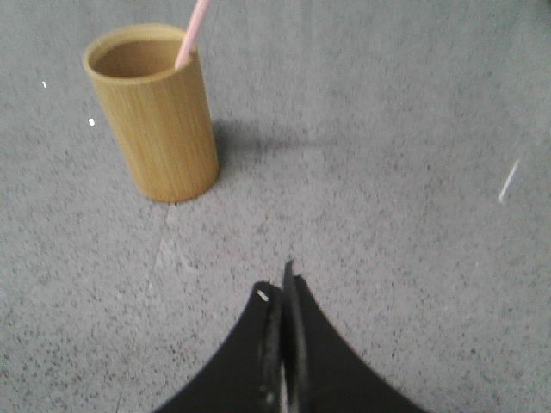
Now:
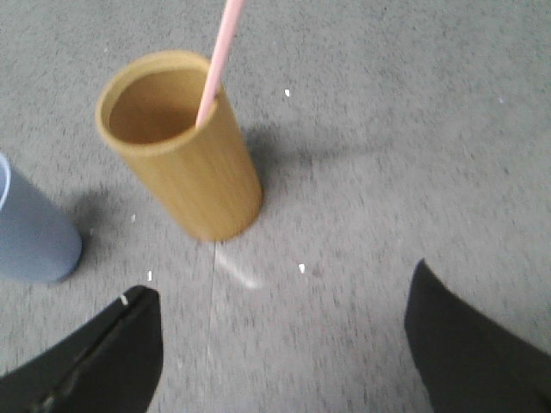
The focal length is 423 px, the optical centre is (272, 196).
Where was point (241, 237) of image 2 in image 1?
[194, 201]
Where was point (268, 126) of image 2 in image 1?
[231, 122]
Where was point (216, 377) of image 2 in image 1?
[153, 310]
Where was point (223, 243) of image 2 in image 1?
[177, 204]
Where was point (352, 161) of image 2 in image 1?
[302, 151]
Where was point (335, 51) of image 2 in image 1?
[296, 75]
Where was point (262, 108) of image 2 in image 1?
[227, 109]
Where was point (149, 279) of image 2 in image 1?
[101, 228]
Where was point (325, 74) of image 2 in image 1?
[286, 89]
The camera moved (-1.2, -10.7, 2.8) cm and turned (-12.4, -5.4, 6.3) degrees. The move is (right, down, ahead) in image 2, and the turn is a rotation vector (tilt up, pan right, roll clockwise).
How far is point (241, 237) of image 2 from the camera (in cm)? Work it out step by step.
Same point in image 1: (194, 201)
Lens distortion: small
Corrected for the turn = (194, 201) rotated by (12.4, 5.4, -6.3) degrees = (230, 115)
Parallax in y = 115 - 237 = -122 px
Pixels from centre = 115 - 196 = -81 px
Depth = (focal length * move down - pixels from centre * move ahead) / parallax = (423 * (-10.7) - (-81) * 2.8) / (-122) = (-4526.1 - (-226.8)) / (-122) = -4299.3 / (-122) = 35.2 cm
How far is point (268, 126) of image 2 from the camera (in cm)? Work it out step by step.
Same point in image 1: (231, 122)
Lens distortion: small
Corrected for the turn = (231, 122) rotated by (12.4, 5.4, -6.3) degrees = (256, 26)
Parallax in y = 26 - 126 = -100 px
Pixels from centre = 26 - 196 = -170 px
Depth = (focal length * move down - pixels from centre * move ahead) / parallax = (423 * (-10.7) - (-170) * 2.8) / (-100) = (-4526.1 - (-476)) / (-100) = -4050.1 / (-100) = 40.5 cm
